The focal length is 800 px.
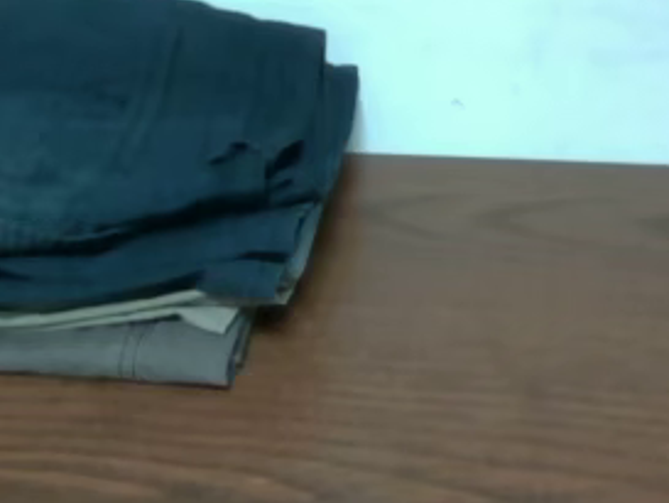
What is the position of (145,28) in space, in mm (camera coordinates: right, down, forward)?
(-115, -138, 515)

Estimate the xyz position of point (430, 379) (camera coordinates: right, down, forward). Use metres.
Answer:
(0.047, 0.062, 0.382)

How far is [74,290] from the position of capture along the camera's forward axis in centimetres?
37.5

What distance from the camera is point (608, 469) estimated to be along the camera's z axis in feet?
1.069

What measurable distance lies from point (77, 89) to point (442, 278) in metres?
0.239

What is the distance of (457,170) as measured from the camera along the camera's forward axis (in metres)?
0.586

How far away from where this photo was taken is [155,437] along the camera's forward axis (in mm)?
353

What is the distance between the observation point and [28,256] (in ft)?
1.264

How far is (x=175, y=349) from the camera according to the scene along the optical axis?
0.376m

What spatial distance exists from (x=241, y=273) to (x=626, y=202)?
0.299 meters

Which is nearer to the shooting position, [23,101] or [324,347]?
[324,347]

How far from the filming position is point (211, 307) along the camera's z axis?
379 millimetres

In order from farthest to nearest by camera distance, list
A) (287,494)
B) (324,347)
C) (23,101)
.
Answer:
1. (23,101)
2. (324,347)
3. (287,494)

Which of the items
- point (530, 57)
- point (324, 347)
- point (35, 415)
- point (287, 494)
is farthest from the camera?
point (530, 57)

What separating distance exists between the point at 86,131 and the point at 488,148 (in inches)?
11.32

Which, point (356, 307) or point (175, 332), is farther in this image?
point (356, 307)

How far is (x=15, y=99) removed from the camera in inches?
18.43

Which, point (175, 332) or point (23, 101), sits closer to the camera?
point (175, 332)

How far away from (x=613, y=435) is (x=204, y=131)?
272 mm

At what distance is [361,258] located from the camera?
47.9cm

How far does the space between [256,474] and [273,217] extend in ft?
0.453

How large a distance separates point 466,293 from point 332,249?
0.302 feet

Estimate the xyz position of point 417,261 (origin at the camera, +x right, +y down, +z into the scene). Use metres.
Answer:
(0.051, 0.006, 0.476)
